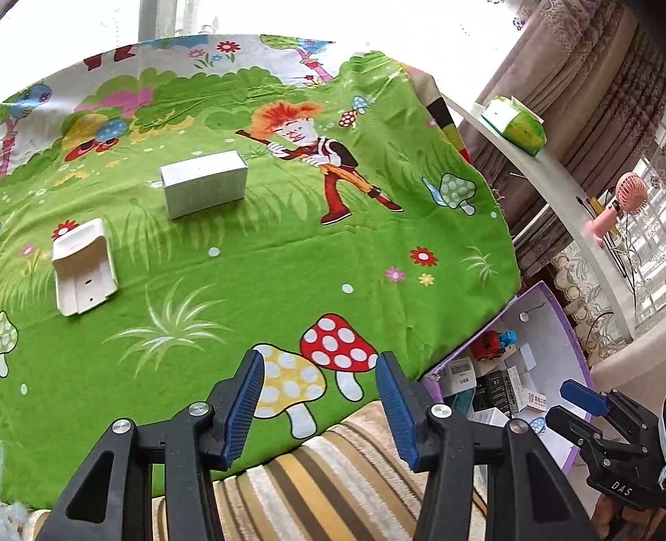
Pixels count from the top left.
Of the surface at column 285, row 224 and the surface at column 273, row 352, the one sitting further away is the surface at column 285, row 224.
Of the surface at column 418, row 232 and the surface at column 502, row 85, the one sitting further away is the surface at column 502, row 85.
Of the surface at column 341, row 448 and the surface at column 505, row 279, the one sitting further away is the surface at column 505, row 279.
The 3D distance between the surface at column 436, row 107 and the surface at column 285, row 224 comes to 29.8 centimeters.
